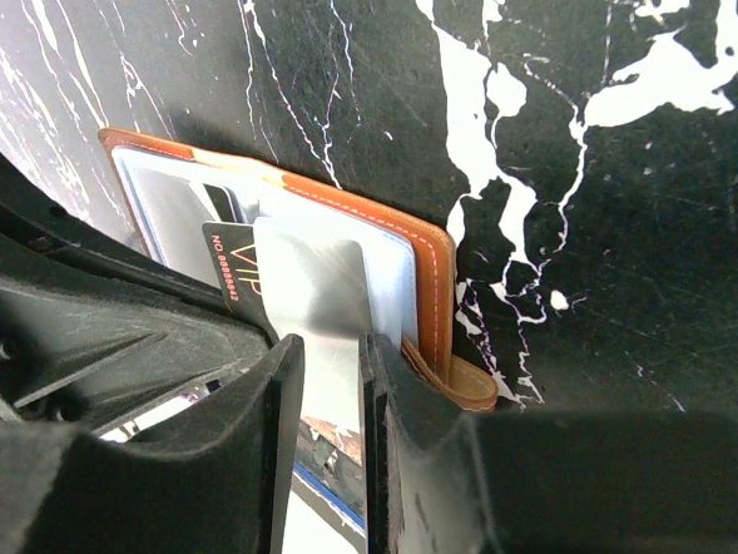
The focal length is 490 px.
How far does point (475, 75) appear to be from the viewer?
0.292ft

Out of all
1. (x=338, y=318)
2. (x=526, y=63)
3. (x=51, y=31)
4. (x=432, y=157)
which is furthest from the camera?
(x=51, y=31)

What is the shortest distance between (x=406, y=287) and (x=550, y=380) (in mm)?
41

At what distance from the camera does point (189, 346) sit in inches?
6.46

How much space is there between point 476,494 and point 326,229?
0.10m

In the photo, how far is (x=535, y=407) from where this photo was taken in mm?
125

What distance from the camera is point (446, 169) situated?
4.13 inches

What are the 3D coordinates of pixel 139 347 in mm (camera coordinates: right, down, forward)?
(-75, 23, 159)

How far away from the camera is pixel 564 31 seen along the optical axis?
75 mm

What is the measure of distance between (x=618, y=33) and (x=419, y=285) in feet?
0.23

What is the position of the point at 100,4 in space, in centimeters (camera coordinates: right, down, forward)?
(-9.4, -9.6, 17.0)

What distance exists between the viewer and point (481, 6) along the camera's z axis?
82mm

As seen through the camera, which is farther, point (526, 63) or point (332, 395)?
point (332, 395)

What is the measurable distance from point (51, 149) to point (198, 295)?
0.789 feet

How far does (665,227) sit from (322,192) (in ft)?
0.27

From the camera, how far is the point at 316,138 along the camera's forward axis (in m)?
0.13

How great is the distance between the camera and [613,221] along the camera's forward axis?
86mm

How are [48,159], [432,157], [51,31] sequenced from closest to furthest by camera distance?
[432,157], [51,31], [48,159]

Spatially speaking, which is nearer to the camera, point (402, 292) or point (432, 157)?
point (432, 157)

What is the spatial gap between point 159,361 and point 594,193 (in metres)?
0.14

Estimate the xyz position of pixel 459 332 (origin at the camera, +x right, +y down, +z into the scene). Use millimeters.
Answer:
(24, 15, 131)

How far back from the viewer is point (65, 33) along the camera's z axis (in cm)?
20.5

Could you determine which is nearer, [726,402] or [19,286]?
[726,402]
